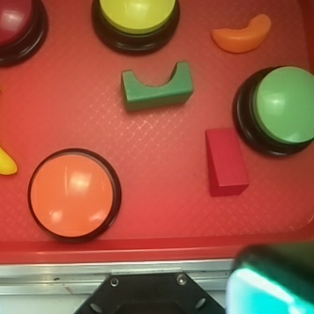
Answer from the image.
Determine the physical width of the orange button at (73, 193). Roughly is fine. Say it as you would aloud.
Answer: Eight centimetres
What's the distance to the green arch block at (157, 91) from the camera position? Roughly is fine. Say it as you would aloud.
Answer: Twenty-nine centimetres
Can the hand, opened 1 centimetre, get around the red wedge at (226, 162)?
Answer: No
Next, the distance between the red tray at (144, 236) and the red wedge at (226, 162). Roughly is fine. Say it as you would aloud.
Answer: Ten centimetres
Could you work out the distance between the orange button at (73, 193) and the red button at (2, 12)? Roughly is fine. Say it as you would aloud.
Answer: Nineteen centimetres
